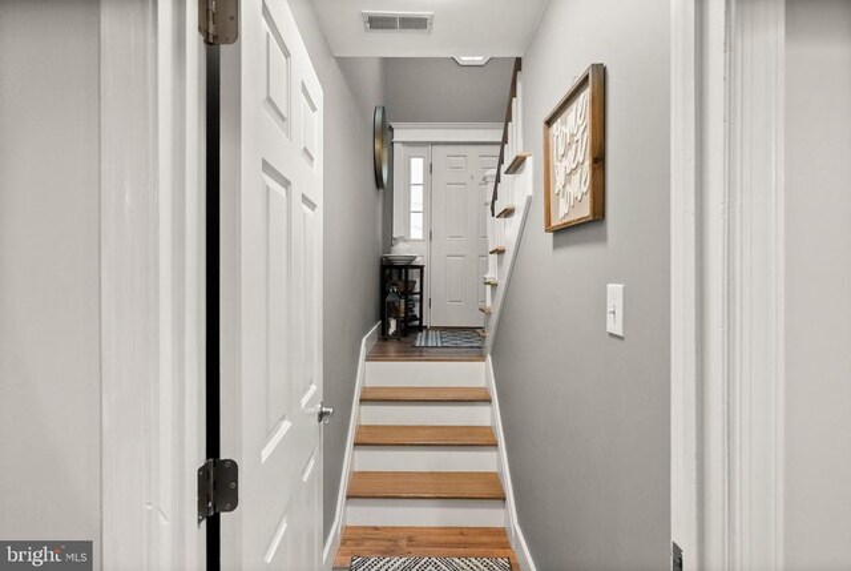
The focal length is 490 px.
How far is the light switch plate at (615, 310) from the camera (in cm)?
115.3
